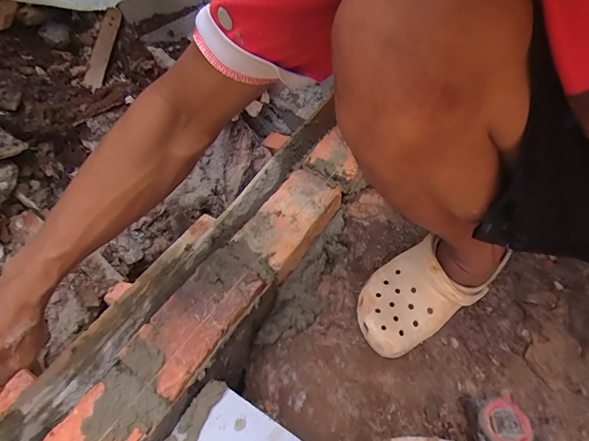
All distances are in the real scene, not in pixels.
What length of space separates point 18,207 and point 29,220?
29mm

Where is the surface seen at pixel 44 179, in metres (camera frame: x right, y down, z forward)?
(-0.452, -0.075, 0.670)

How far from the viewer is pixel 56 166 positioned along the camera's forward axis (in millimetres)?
676

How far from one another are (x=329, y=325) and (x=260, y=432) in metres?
0.191

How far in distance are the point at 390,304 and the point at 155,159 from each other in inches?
13.59

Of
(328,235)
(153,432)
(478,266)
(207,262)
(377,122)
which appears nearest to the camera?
(377,122)

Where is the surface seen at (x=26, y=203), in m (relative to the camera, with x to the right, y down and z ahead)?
(-0.477, -0.030, 0.658)

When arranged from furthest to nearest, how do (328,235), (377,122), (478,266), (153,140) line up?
(328,235) → (478,266) → (153,140) → (377,122)

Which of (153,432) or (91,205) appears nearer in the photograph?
(91,205)

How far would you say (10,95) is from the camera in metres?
0.626

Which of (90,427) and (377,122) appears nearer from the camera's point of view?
(377,122)

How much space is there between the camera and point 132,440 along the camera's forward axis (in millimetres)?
416

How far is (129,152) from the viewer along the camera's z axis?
0.345 meters

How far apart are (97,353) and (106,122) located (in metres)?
0.415

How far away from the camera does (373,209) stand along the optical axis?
2.071ft

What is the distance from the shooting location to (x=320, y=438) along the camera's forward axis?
0.470 metres

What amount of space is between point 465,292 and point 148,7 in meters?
0.808

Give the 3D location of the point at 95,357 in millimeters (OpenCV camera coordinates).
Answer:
(-260, 179, 482)

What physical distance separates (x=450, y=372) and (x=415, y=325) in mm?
84

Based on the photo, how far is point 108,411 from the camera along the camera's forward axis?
0.440m

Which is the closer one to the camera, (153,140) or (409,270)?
(153,140)

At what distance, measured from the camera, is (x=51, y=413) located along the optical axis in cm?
44.7

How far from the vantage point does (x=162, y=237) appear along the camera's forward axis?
770mm
